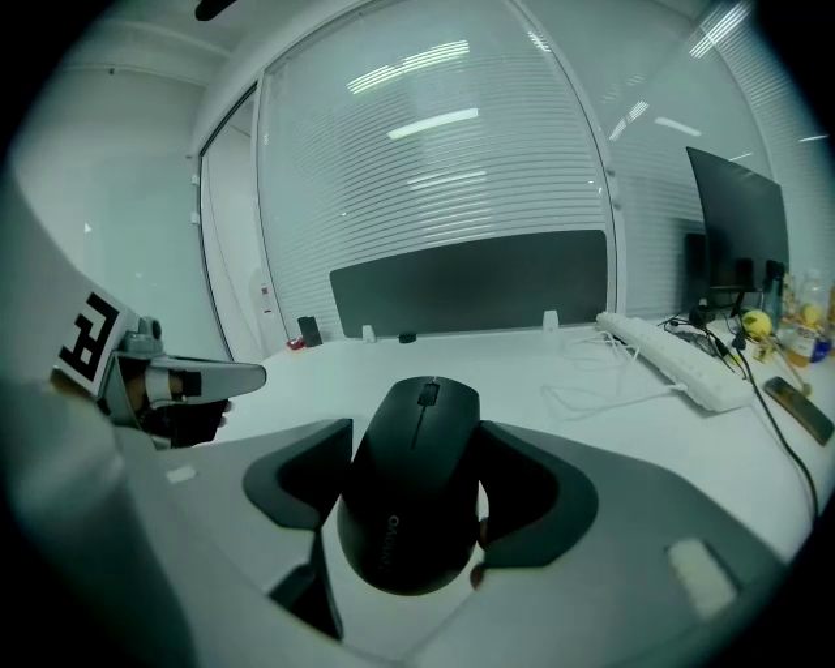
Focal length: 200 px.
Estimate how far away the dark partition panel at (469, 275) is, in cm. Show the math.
True size ≈ 22.9 cm
Endpoints: (466, 241), (474, 330)
Size in pixels = √((474 − 466)² + (330 − 241)²) = 89 px
Depth = focal length × true size ÷ size in pixels = 200 × 22.9 ÷ 89 = 51.5 cm
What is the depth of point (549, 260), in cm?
40.9
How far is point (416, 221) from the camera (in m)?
0.504
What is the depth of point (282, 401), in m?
0.351
